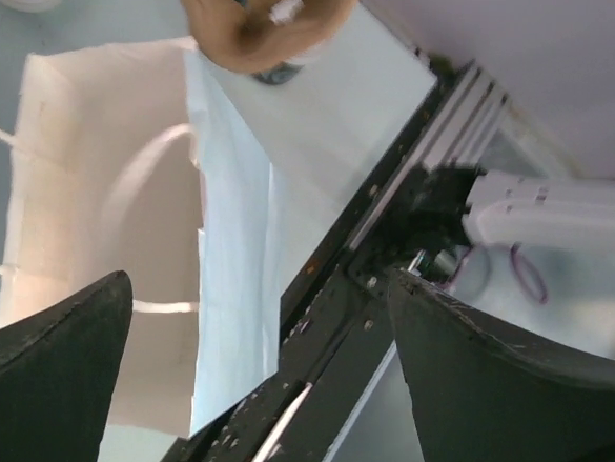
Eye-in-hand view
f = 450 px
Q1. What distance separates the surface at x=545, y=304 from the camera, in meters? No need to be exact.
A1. 0.71 meters.

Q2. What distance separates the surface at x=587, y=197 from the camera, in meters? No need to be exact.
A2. 0.41 meters.

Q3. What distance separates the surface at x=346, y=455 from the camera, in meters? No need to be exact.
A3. 0.54 meters.

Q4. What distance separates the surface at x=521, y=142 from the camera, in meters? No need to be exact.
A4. 0.75 meters.

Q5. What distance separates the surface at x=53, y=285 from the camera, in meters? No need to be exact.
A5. 0.28 meters.

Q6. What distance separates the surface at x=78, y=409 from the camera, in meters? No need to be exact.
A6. 0.10 meters.

